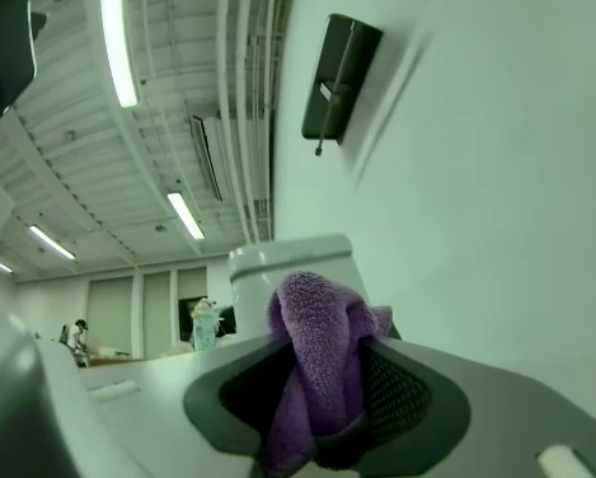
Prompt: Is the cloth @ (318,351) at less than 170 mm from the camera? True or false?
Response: true

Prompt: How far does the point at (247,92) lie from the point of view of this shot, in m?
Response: Around 1.61 m.

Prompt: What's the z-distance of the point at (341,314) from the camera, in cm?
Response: 9 cm or so.

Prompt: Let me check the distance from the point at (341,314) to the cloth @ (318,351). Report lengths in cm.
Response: Approximately 2 cm.

